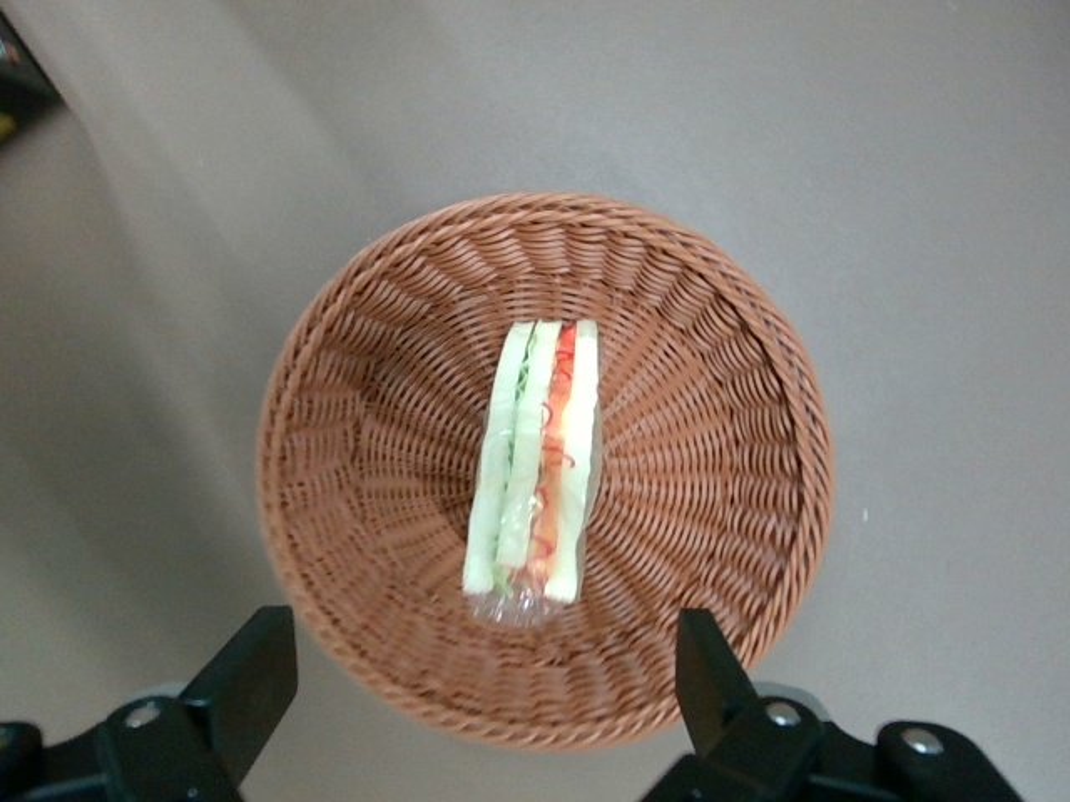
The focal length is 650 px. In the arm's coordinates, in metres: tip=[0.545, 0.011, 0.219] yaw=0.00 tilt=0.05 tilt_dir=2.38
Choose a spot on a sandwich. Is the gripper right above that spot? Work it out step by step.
Sandwich: at (539, 460)
Spot straight below the gripper: (518, 500)
Gap right in the image ≈ 0.009 m
Gap up in the image ≈ 0.014 m
Image right, in the arm's axes = (cos(yaw), sin(yaw)) = (cos(0.00), sin(0.00)) = (1.000, 0.000)
Image up, in the arm's axes = (-sin(yaw), cos(yaw)) = (0.000, 1.000)
Move = gap right · image right + gap up · image up = 0.009 · (1.000, 0.000) + 0.014 · (0.000, 1.000) = (0.009, 0.014) m
Target = tip + move = (0.545, 0.011) + (0.009, 0.014) = (0.554, 0.025) m
Distance to move = √(0.009² + 0.014²) = 0.017 m
Lined up (within 0.02 m)? 0.017 < 0.02, so yes
